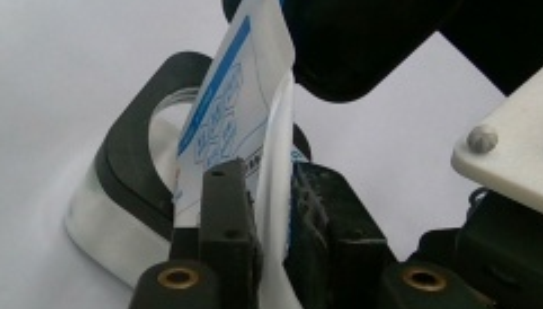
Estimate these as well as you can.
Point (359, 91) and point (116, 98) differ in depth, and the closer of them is point (359, 91).
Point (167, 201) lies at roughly 16 cm from the camera.
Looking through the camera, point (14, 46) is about 25 cm away.
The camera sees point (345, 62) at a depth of 21 cm.
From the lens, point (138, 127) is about 17 cm away.
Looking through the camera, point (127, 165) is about 16 cm away.
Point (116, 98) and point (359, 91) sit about 14 cm from each other.
